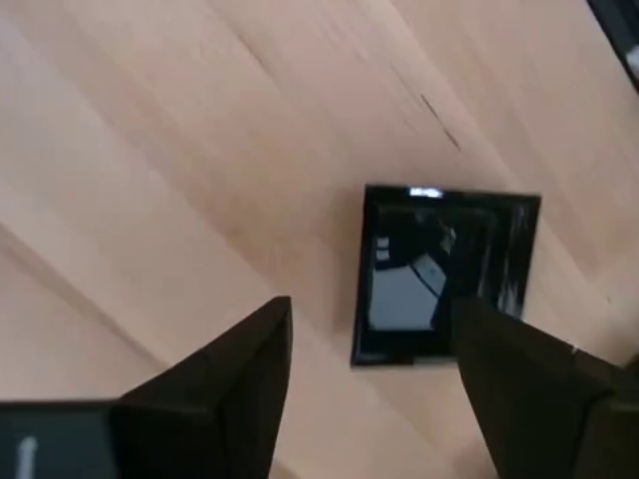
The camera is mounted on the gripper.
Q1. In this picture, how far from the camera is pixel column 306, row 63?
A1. 13.8 cm.

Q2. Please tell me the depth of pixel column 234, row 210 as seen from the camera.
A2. 14.3 cm.

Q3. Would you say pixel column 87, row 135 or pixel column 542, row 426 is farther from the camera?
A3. Pixel column 87, row 135.

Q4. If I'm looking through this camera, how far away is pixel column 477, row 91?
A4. 14.8 cm.

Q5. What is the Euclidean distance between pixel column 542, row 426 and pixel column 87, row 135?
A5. 13.9 cm.

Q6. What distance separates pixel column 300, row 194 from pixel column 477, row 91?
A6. 7.2 cm.

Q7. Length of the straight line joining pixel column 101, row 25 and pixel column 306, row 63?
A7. 6.1 cm.

